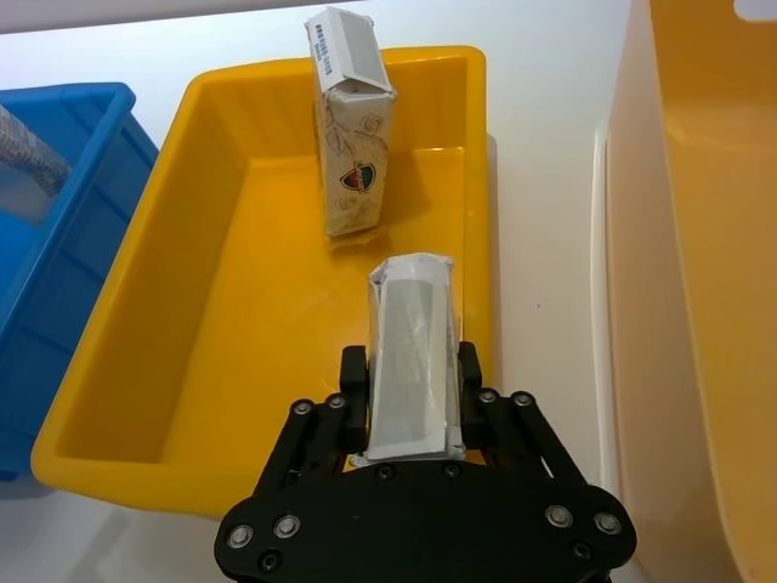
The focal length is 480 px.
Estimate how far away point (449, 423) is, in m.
0.140
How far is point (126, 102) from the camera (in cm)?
29.2
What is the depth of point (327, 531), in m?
0.107
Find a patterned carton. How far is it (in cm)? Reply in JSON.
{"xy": [357, 156], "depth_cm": 23.5}
